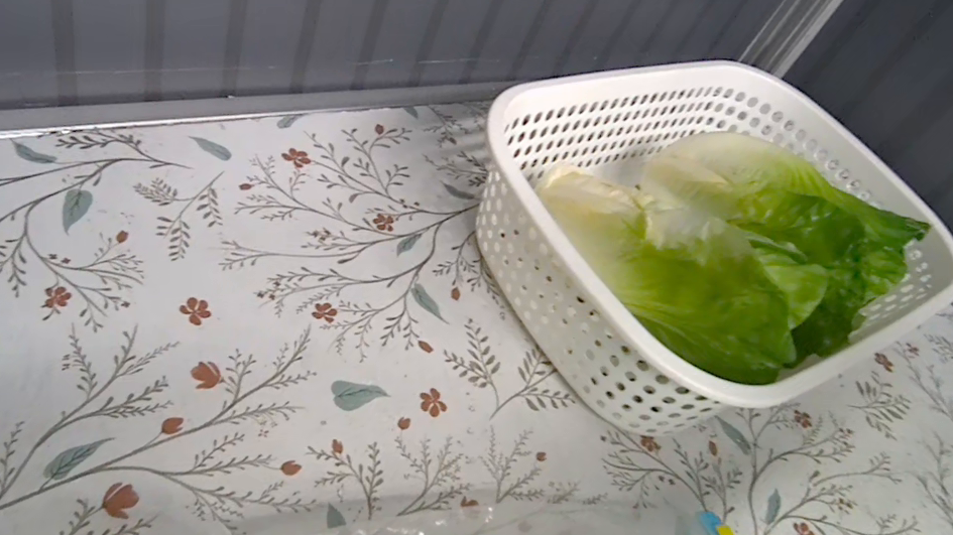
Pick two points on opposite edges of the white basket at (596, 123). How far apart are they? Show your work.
Real size ≈ 25.0 cm
Opposite edges: (602, 73), (809, 390)
Size in pixels = √((809 − 602)² + (390 − 73)²) = 379 px
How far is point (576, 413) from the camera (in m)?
0.416
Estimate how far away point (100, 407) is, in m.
0.329
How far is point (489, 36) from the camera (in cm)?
59.5
